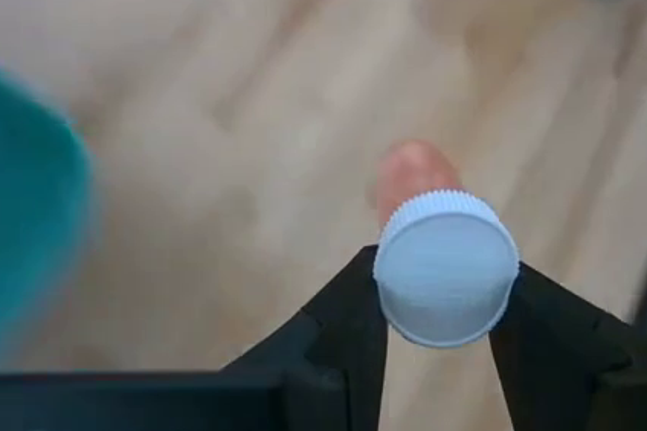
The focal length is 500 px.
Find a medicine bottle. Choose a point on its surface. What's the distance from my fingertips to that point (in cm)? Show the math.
Where the fingertips would meet: pixel (439, 270), depth ≈ 11.0 cm
Medicine bottle: pixel (446, 268), depth ≈ 8.8 cm
Forward = object depth − fingertip depth = 8.8 − 11.0 = -2.2 cm
Right of the fingertips ≈ -0.1 cm
Down from the fingertips ≈ -0.4 cm
Straight-line distance = √(forward² + right² + down²) = √((-2.2)² + (-0.1)² + (-0.4)²) = 2.2 cm
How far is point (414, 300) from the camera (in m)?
0.09
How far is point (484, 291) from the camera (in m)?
0.09
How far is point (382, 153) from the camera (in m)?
0.31
